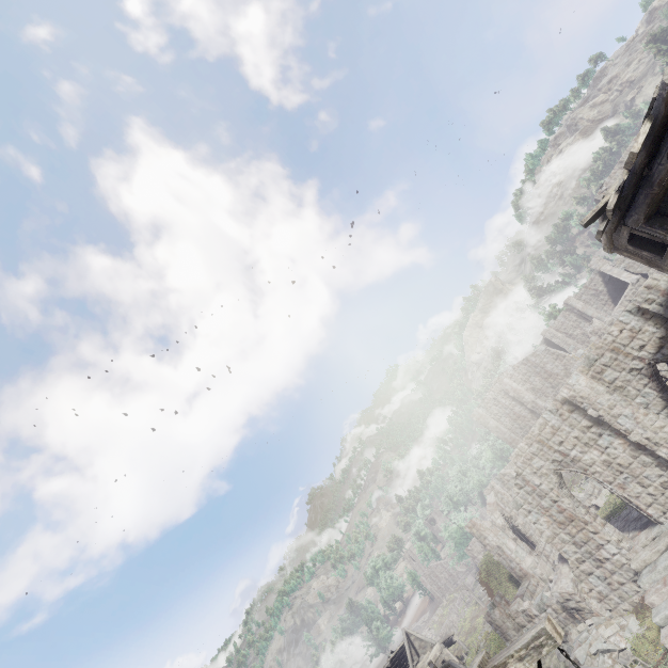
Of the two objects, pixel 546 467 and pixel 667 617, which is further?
pixel 546 467

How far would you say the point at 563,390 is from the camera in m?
16.3

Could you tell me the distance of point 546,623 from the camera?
3725 millimetres

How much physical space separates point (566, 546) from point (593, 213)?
16808 millimetres

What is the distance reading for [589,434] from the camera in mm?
16090

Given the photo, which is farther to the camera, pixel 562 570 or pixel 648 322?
pixel 562 570

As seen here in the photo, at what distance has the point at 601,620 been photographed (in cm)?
1608

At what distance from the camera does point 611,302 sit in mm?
37842

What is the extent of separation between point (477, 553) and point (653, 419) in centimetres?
4279

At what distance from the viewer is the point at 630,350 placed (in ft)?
48.4

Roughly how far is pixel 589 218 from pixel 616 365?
9292mm

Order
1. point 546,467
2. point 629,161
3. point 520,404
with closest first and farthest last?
point 629,161 → point 546,467 → point 520,404

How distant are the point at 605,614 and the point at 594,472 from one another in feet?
22.2

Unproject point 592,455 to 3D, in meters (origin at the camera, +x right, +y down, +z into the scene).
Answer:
(12.22, 5.73, 16.09)

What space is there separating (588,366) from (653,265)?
20.6 ft

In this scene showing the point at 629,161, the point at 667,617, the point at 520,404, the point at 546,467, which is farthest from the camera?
the point at 520,404

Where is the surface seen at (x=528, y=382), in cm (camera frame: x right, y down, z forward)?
(2052, 515, 3588)

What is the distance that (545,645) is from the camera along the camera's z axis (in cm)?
369

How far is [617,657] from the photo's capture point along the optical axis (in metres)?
13.5

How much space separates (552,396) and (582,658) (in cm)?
2328

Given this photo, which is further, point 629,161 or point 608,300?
point 608,300

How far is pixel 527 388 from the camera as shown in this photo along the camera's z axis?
36.0 m

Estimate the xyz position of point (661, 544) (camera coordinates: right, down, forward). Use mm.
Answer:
(13605, 8772, 14160)
